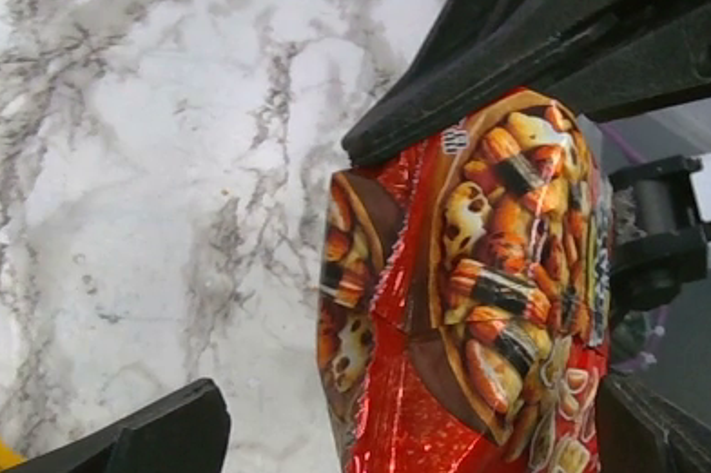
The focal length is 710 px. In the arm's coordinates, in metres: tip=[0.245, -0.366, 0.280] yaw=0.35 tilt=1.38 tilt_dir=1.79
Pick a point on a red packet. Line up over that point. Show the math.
Red packet: pixel (463, 327)
Spot straight below the gripper: (409, 393)
Offset right in the picture ≈ -0.003 m
Offset up in the picture ≈ 0.005 m
Picture right, in the arm's axes = (cos(yaw), sin(yaw)) = (cos(0.35), sin(0.35)) = (0.939, 0.343)
Picture up, in the arm's axes = (-sin(yaw), cos(yaw)) = (-0.343, 0.939)
Move = offset right * picture right + offset up * picture up = -0.003 * (0.939, 0.343) + 0.005 * (-0.343, 0.939) = (-0.005, 0.004) m
New position = tip + move = (0.245, -0.366) + (-0.005, 0.004) = (0.240, -0.362) m
Distance to move = sqrt((-0.005)^2 + 0.004^2) = 0.006 m
Lined up to begin with (within 0.02 m)? 0.006 < 0.02, so yes
